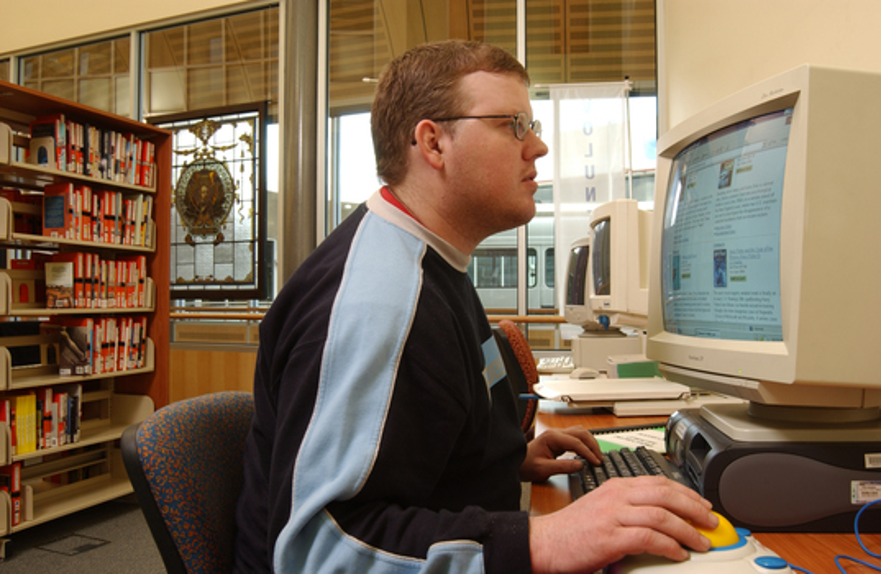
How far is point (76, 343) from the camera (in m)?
2.71
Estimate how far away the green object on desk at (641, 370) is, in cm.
170.9
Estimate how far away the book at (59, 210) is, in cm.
264.5
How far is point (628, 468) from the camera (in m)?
0.85
